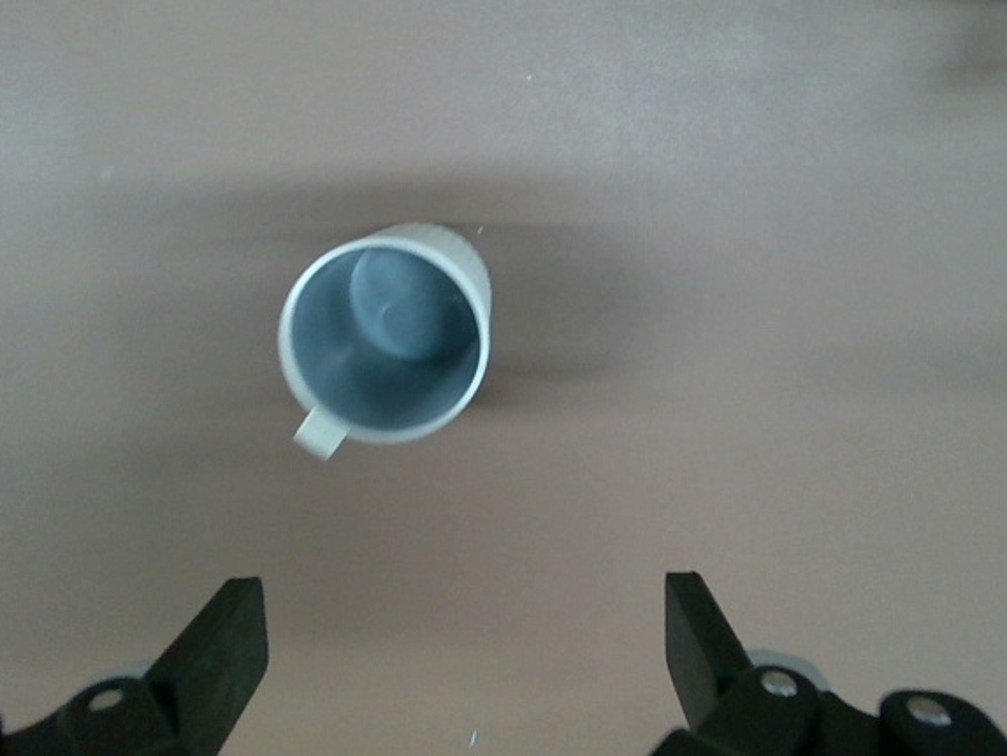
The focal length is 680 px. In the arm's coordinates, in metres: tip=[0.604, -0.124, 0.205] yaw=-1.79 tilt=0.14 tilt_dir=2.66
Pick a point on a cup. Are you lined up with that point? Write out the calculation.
Cup: at (385, 320)
Spot straight below the gripper: (503, 345)
Gap right in the picture ~ -0.063 m
Gap up in the picture ~ 0.015 m
Picture right, in the arm's axes = (cos(yaw), sin(yaw)) = (cos(-1.79), sin(-1.79)) = (-0.217, -0.976)
Picture up, in the arm's axes = (-sin(yaw), cos(yaw)) = (0.976, -0.217)
Move = gap right * picture right + gap up * picture up = -0.063 * (-0.217, -0.976) + 0.015 * (0.976, -0.217) = (0.028, 0.058) m
Goal = tip + move = (0.604, -0.124) + (0.028, 0.058) = (0.632, -0.066) m
Distance to move = sqrt(0.028**2 + 0.058**2) = 0.064 m
Lined up (within 0.02 m)? 0.064 >= 0.02, so no
